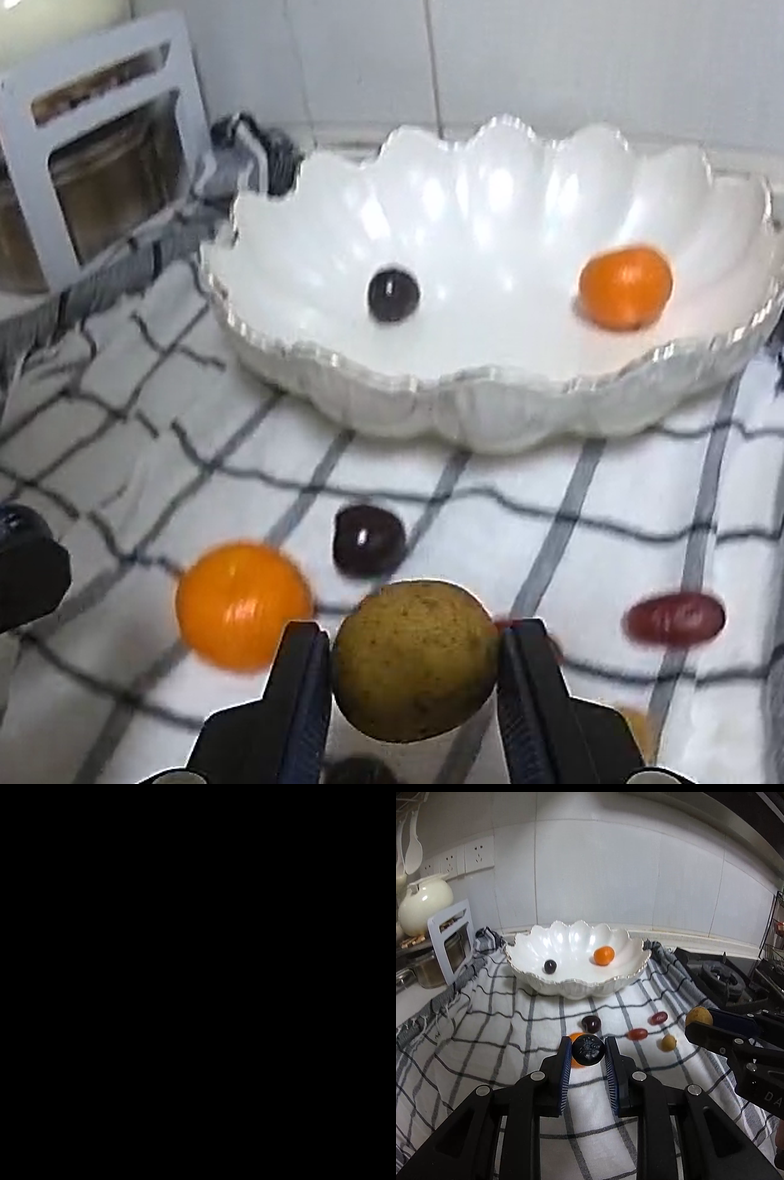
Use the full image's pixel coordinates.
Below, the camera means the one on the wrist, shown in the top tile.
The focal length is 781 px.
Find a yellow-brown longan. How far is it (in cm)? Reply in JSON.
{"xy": [414, 661], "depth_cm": 11.1}
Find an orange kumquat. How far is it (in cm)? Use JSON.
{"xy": [241, 605], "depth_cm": 23.6}
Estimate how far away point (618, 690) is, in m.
0.230
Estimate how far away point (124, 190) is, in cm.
51.8
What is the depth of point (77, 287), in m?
0.448
